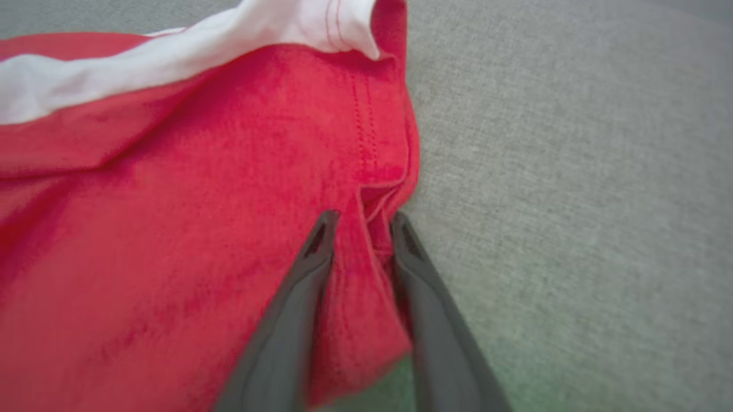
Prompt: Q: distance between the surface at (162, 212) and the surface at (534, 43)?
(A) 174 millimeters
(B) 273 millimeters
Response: (A) 174 millimeters

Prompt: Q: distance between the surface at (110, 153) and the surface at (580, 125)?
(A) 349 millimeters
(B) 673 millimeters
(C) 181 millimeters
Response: (C) 181 millimeters

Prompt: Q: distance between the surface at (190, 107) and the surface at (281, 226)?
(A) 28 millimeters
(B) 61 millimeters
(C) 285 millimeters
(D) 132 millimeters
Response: (B) 61 millimeters

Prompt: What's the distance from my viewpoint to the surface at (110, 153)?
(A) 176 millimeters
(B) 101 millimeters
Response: (B) 101 millimeters

